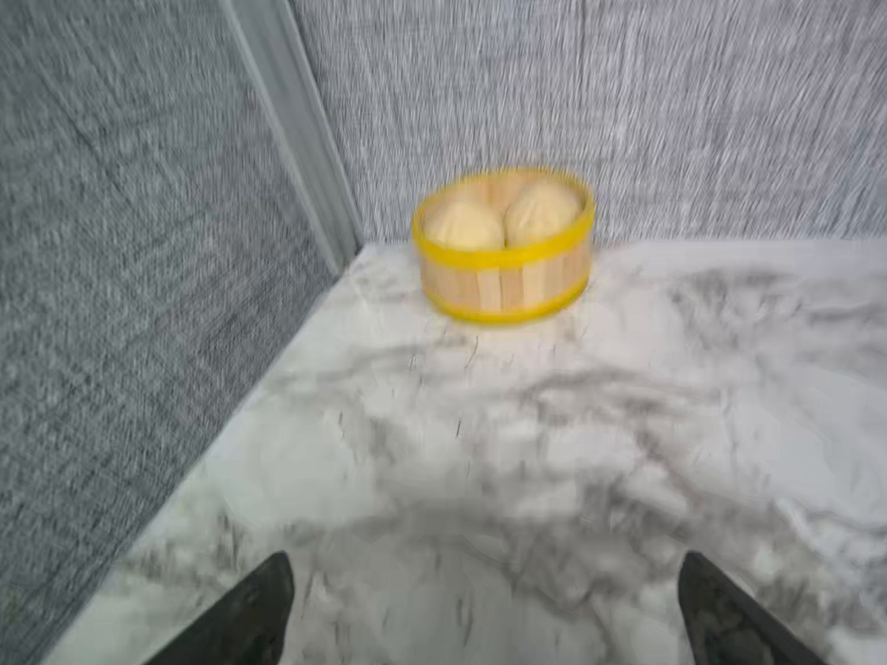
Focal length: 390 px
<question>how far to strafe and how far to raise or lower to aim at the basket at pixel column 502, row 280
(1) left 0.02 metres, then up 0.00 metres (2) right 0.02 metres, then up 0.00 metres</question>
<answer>2</answer>
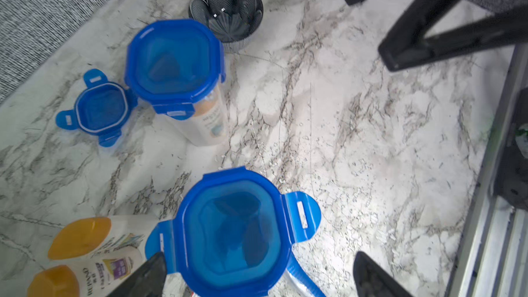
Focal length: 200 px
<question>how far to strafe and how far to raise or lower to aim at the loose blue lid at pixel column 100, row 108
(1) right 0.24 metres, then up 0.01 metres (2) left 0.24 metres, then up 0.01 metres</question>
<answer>2</answer>
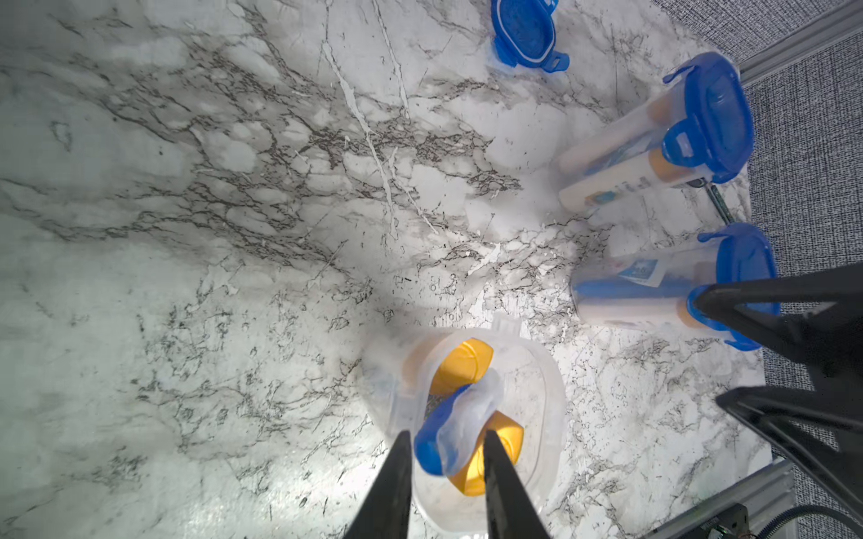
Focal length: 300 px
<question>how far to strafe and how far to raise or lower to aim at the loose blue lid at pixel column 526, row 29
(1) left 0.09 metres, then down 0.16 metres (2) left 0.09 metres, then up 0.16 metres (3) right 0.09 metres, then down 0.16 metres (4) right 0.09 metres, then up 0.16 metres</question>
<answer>4</answer>
